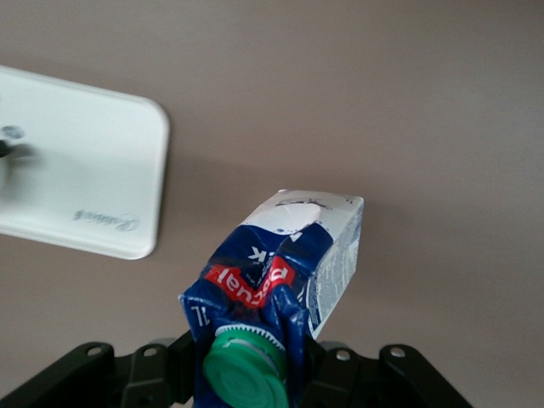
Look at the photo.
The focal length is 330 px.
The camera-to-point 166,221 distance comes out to 45.2 centimeters.
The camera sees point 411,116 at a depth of 39.9 centimeters.
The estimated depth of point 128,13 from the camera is 37.7 centimeters.
